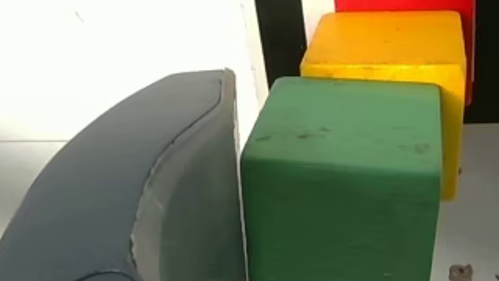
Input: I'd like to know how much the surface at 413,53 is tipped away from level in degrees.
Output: 89
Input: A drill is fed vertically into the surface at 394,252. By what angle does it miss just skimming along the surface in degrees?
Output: 83
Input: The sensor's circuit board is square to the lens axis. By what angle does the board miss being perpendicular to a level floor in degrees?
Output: 57
